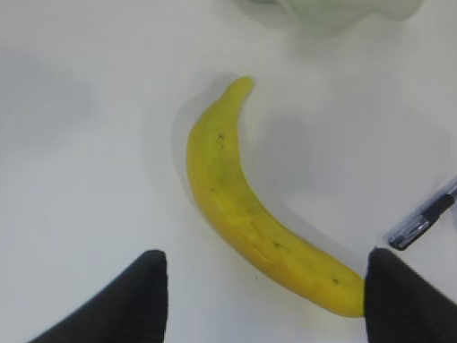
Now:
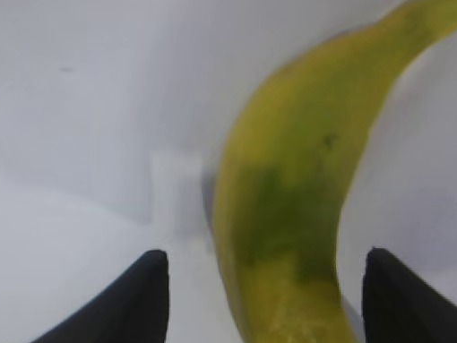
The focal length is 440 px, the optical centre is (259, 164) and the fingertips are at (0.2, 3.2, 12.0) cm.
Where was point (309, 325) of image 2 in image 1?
[246, 207]
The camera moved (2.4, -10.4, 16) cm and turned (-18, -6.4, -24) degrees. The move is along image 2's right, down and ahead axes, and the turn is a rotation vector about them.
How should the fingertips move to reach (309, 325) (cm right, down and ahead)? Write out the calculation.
In image 1: (246, 207)
Lens distortion: small
With the camera's turn undone = (246, 207) rotated by (18, 6.4, 24) degrees = (307, 72)
Shift in y = 72 − 325 = -253 px
Pixels from centre = 72 − 164 = -92 px
Depth = (focal length × move down − pixels from centre × move ahead) / shift = (440 × (-10.4) − (-92) × 16) / (-253) = (-4576 − (-1472)) / (-253) = -3104 / (-253) = 12.3 cm
Right of the camera = (x − centre x) × depth / focal length = (309 − 259) × 12.3 / 440 = 1.4 cm
Down from the camera = (y − centre y) × depth / focal length = (325 − 164) × 12.3 / 440 = 4.5 cm
From the fingertips = (right, down, depth) − fingertips = (1.4, 4.5, 12.3) − (0.2, 3.2, 12.0) = (1.2, 1.3, 0.3) cm
If I closed now, would that point be between the fingertips? maybe
